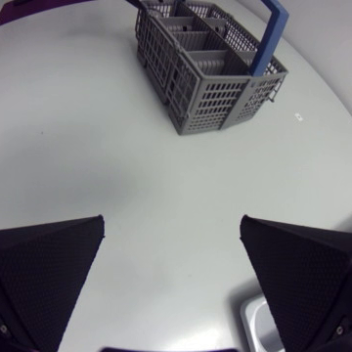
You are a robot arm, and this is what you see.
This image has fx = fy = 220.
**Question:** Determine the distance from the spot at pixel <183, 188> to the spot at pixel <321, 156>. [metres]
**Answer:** 0.291 m

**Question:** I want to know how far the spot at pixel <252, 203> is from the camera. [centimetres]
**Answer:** 29.5 cm

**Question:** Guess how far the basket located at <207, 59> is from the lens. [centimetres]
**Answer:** 25.7 cm

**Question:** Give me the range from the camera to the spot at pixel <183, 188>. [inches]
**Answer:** 11.2 in

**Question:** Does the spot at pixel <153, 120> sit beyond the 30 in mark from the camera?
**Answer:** No

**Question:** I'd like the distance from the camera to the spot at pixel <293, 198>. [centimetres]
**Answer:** 31.3 cm

